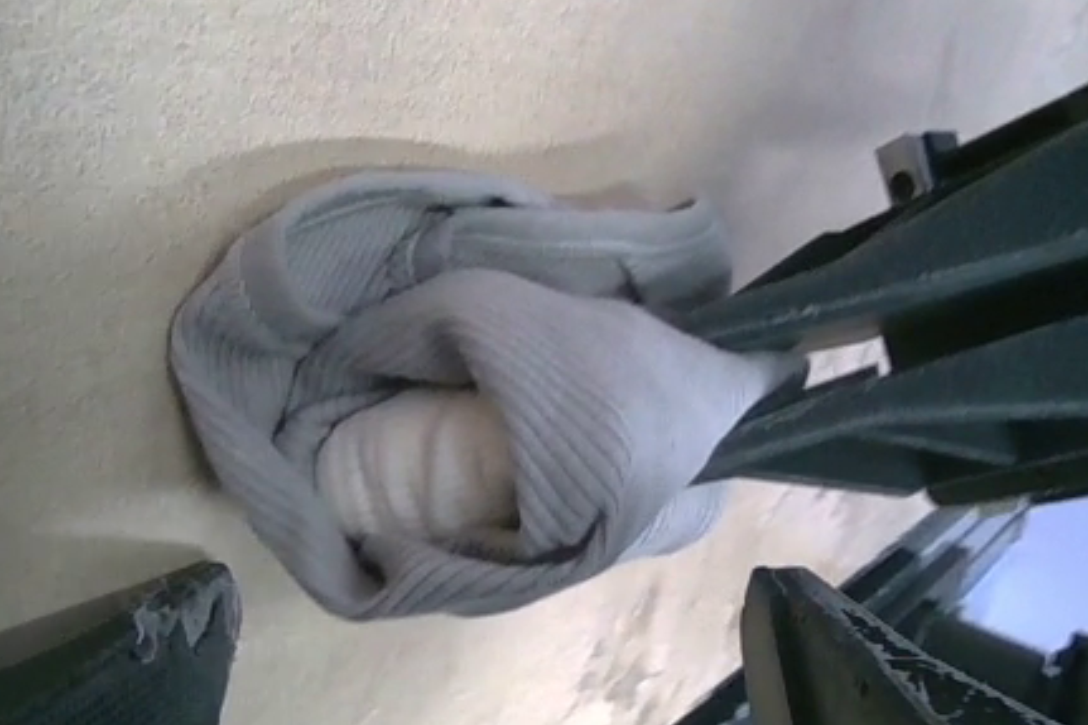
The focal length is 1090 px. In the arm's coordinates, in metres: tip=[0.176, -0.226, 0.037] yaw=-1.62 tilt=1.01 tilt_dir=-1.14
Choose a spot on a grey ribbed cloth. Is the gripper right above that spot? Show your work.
Grey ribbed cloth: at (443, 281)
Spot straight below the gripper: (336, 516)
Error right in the image ≈ 0.004 m
Error up in the image ≈ 0.040 m
Image right, in the arm's axes = (cos(yaw), sin(yaw)) = (cos(-1.62), sin(-1.62)) = (-0.049, -0.999)
Image up, in the arm's axes = (-sin(yaw), cos(yaw)) = (0.999, -0.049)
Move = error right × image right + error up × image up = 0.004 × (-0.049, -0.999) + 0.040 × (0.999, -0.049) = (0.040, -0.006) m
Goal = tip + move = (0.176, -0.226) + (0.040, -0.006) = (0.216, -0.232) m
Distance to move = √(0.040² + (-0.006)²) = 0.040 m
Lined up (within 0.02 m)? 0.040 ≥ 0.02, so no
